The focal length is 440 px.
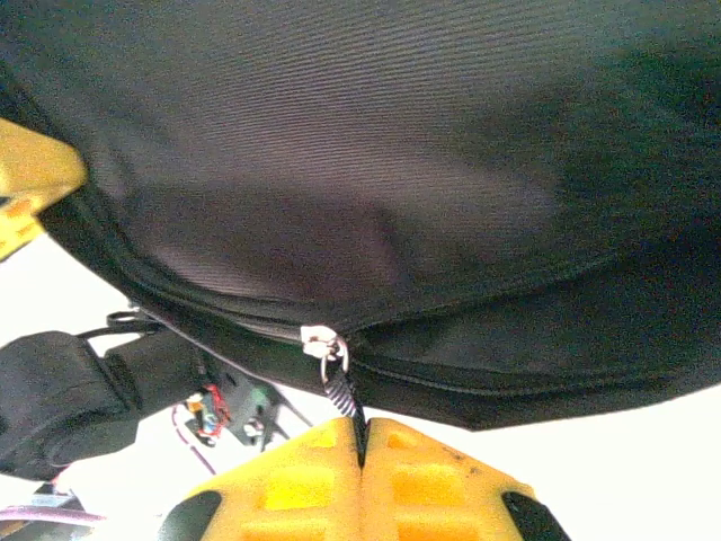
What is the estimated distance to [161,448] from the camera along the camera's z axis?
48.9 cm

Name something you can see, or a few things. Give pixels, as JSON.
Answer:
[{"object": "silver slider", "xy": [321, 338]}]

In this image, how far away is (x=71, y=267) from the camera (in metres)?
0.523

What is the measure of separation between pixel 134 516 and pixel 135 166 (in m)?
0.616

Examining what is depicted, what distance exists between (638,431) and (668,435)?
10 millimetres

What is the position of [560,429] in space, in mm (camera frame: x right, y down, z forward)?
(90, 69, 198)

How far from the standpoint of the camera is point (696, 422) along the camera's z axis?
0.164 metres

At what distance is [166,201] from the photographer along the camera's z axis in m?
0.177

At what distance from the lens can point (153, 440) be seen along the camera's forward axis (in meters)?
0.498

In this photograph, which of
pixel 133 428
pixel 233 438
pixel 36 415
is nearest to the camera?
pixel 36 415

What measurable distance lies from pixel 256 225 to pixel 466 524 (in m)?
0.135

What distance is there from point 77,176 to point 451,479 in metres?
0.183

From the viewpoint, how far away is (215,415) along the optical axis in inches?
14.74

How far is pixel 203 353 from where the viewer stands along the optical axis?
356 mm

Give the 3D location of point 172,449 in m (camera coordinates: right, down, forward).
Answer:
(-0.201, 0.186, 0.471)

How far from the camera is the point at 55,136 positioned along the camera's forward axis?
0.619 feet

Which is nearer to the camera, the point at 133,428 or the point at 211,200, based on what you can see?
the point at 211,200

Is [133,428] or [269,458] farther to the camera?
[133,428]
